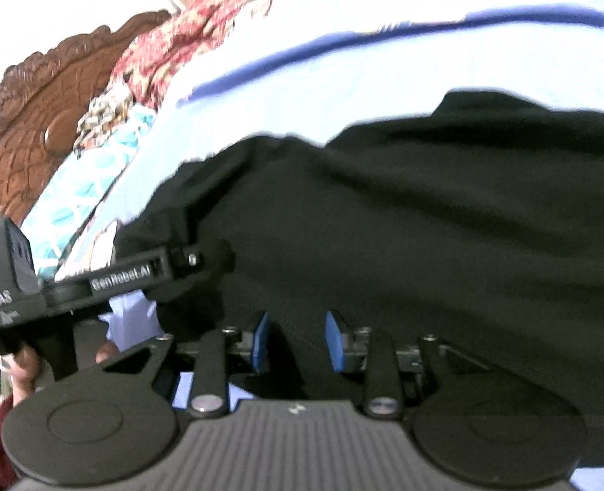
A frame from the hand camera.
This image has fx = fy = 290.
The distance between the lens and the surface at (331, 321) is 11 centimeters.
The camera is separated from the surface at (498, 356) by 11 centimeters.
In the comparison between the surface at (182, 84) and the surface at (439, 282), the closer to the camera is the surface at (439, 282).
